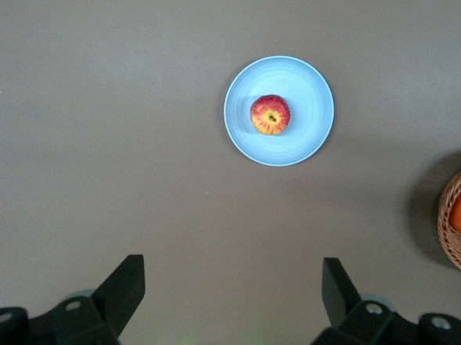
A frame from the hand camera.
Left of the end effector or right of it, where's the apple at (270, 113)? Should be right.
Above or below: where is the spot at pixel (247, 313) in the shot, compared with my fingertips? The spot at pixel (247, 313) appears below the fingertips in the shot.
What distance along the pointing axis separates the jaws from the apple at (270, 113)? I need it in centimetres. Approximately 36.0 centimetres.
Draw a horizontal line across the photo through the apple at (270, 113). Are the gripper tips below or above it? The gripper tips appear below the apple at (270, 113) in the photo.
